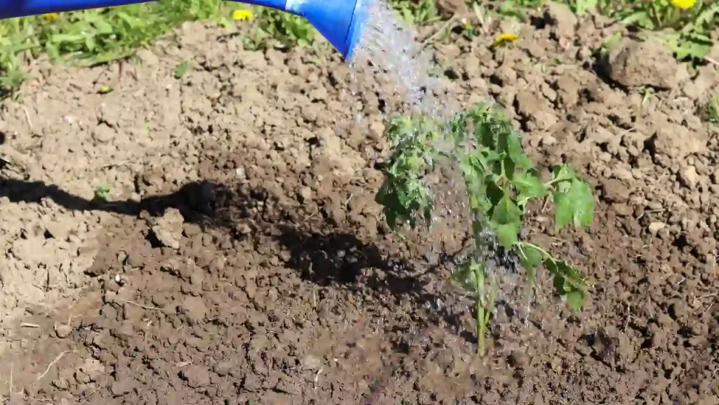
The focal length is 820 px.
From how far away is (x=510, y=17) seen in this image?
377 centimetres

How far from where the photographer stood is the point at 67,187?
126 inches

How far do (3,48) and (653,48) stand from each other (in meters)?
2.88

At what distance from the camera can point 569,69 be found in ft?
11.5

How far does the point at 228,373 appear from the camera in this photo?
267cm

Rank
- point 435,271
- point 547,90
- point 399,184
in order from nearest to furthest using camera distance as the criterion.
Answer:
point 399,184
point 435,271
point 547,90

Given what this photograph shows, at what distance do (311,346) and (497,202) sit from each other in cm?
87

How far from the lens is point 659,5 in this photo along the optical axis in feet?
12.1

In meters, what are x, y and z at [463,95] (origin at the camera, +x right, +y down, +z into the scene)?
(0.43, -0.44, 3.42)

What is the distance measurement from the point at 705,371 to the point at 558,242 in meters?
0.64

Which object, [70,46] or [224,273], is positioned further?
[70,46]

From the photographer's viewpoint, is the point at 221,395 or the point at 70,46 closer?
the point at 221,395

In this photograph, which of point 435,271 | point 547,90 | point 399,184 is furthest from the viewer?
point 547,90

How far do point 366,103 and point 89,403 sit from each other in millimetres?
1607

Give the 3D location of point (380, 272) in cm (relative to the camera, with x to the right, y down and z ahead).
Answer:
(7, 24, 288)

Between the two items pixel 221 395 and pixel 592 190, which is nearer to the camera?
pixel 221 395

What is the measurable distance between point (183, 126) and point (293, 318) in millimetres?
1066

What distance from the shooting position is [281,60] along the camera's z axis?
11.9 ft

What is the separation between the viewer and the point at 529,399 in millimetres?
2574

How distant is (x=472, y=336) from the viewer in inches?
108

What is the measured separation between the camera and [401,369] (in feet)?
8.71

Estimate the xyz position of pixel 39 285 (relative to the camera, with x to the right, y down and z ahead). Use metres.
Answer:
(-1.13, 0.29, 2.90)

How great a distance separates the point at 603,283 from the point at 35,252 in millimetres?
2007
